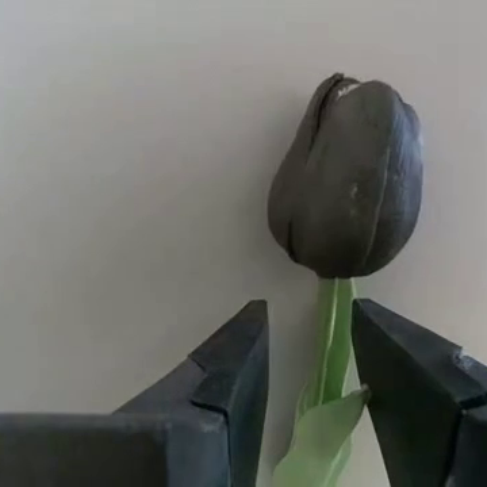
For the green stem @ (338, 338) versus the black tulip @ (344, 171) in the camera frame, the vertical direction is down.
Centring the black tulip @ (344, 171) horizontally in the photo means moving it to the left.
